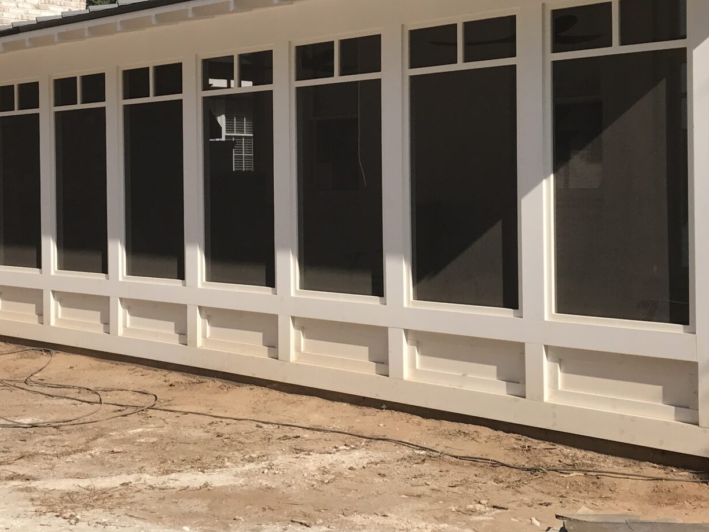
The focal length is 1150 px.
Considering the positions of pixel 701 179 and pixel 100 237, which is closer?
pixel 701 179

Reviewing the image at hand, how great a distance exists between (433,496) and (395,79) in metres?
3.20

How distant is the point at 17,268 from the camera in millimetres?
12303

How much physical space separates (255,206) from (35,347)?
12.5 ft

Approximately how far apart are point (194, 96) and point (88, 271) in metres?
2.36

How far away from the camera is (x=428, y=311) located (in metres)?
8.39

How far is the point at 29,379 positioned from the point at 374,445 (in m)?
4.23

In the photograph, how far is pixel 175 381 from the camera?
10326 mm

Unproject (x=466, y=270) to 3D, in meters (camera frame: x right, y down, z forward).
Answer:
(0.78, 0.03, 8.17)

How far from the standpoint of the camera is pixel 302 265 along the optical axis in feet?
30.8

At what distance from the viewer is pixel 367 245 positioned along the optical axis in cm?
885

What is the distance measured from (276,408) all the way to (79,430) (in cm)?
155

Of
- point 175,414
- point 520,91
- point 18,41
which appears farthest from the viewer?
point 18,41

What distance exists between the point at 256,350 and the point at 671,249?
3.95 meters

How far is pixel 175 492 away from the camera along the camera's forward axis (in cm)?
699

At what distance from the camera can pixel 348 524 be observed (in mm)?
6296

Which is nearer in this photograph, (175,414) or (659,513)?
(659,513)

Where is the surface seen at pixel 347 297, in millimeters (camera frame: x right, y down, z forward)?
(-61, 239, 9022)

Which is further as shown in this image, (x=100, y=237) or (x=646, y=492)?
(x=100, y=237)

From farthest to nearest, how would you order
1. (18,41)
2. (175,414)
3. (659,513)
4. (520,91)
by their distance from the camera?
(18,41) > (175,414) > (520,91) > (659,513)

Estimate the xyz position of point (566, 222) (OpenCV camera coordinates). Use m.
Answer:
(1.36, -0.29, 7.59)

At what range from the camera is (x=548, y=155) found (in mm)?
7635

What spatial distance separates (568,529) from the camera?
204 inches
